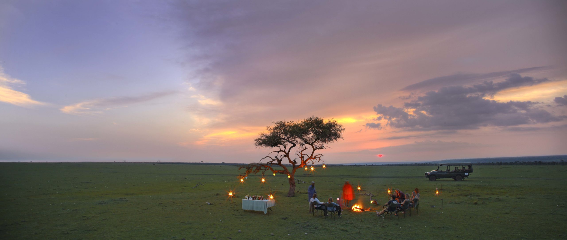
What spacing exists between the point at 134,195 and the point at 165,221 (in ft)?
52.3

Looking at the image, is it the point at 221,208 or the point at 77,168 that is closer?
the point at 221,208

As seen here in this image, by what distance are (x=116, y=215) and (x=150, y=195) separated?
11.0 meters

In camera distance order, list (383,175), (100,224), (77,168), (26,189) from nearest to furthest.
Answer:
(100,224) < (26,189) < (383,175) < (77,168)

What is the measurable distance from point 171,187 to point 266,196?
19384 mm

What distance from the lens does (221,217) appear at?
661 inches

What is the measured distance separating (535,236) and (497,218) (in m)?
3.08

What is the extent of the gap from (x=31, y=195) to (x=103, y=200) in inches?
406

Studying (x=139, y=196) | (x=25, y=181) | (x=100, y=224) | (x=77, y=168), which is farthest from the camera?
(x=77, y=168)

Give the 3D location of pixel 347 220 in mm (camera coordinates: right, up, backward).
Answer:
(3603, -5657, -15188)

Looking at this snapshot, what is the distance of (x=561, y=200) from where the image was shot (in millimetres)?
18938

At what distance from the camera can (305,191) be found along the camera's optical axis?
29.6m

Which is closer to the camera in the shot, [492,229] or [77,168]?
[492,229]

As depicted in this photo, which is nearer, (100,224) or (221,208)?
(100,224)

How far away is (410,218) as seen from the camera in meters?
15.1

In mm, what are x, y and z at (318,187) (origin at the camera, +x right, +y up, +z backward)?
(4266, -8288, -32938)

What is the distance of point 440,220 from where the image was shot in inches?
568

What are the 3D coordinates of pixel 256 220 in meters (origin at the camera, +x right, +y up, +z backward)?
(-1.59, -5.94, -15.91)

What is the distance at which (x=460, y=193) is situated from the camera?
24.0m

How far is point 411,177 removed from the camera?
47.2m

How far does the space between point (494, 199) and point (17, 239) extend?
29.3 metres

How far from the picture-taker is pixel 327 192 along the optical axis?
27438 mm

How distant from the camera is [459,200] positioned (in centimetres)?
2066
